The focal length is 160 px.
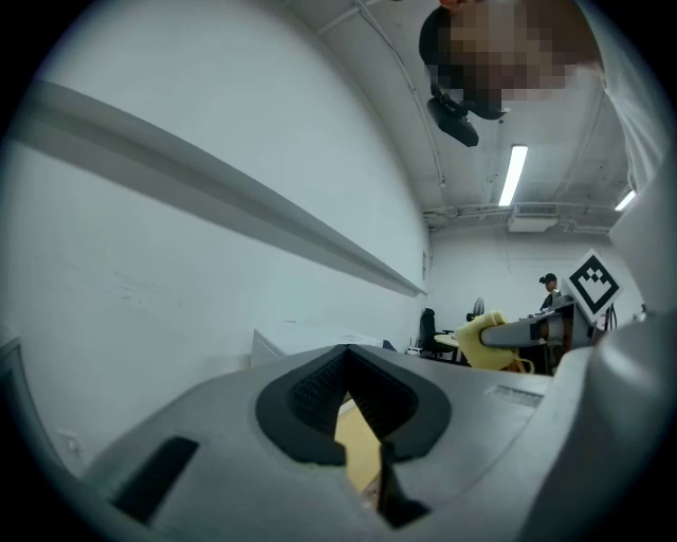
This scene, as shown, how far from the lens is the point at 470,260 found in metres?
2.98

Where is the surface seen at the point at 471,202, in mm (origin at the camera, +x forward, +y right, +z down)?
(2495, 2580, -1330)

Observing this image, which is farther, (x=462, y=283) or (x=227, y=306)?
(x=462, y=283)

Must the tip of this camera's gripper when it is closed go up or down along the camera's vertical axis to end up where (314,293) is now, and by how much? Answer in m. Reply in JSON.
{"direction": "down", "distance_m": 0.086}

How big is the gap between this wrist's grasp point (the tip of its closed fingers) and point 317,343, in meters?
0.44

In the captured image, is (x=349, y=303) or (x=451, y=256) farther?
(x=451, y=256)

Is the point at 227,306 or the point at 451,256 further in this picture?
the point at 451,256

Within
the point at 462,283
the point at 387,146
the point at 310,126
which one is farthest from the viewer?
the point at 462,283

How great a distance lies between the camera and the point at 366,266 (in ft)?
4.59

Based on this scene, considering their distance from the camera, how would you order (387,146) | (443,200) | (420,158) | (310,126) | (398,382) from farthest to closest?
(443,200)
(420,158)
(387,146)
(310,126)
(398,382)

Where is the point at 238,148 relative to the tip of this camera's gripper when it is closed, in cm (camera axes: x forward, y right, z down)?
(29.5, -35.1, -46.2)

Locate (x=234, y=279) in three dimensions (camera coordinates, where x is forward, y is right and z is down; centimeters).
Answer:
(57.4, -42.8, 4.1)

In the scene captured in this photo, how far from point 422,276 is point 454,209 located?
5.027 feet

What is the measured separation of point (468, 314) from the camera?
97.97 inches

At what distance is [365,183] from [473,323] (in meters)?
1.13

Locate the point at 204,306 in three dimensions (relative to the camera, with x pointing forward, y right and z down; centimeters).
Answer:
(47.9, -50.3, 13.5)

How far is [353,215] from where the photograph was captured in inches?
37.40

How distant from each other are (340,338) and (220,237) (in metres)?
0.62

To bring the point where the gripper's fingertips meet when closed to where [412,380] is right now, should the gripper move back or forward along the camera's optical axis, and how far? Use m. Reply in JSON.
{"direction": "back", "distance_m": 0.049}

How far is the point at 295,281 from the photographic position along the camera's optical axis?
2.680ft

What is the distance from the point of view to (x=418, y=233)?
2.46 metres

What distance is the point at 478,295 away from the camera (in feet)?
8.95

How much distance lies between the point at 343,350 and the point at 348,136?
1262mm

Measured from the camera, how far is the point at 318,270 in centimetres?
94.8

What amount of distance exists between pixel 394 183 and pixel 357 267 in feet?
3.50

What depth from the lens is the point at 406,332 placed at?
250.0 cm
